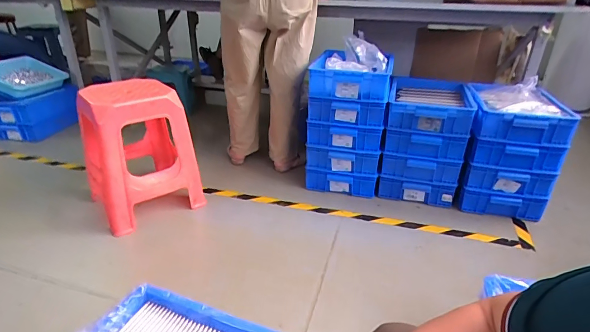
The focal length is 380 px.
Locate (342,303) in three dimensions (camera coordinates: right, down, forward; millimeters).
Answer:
(136, 391, 1067)

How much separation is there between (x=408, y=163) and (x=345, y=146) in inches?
9.74

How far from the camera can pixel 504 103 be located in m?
1.512

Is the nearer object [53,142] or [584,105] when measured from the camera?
[53,142]

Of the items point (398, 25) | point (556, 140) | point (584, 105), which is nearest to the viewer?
point (556, 140)

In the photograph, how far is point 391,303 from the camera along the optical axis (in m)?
1.078

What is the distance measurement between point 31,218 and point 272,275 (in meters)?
0.888

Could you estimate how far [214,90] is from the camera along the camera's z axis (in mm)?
2193

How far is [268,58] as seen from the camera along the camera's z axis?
4.485ft

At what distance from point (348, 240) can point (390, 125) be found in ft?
1.492

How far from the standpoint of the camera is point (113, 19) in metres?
2.281

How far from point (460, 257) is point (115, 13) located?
7.281 ft

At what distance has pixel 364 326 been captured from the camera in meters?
1.035

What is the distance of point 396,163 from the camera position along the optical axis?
4.727 ft

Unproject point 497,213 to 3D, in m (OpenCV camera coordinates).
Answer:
(0.770, 0.180, 1.429)

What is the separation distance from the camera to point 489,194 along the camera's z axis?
4.586ft

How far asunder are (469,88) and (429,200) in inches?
19.60

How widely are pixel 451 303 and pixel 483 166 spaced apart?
517mm

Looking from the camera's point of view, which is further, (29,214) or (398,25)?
(398,25)

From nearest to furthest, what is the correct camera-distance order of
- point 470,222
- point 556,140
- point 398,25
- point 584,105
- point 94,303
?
point 94,303 → point 556,140 → point 470,222 → point 398,25 → point 584,105

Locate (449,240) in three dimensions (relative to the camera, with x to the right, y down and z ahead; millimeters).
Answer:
(535, 256, 1300)

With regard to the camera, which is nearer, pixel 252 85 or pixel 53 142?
pixel 252 85

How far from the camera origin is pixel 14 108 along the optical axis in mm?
1726
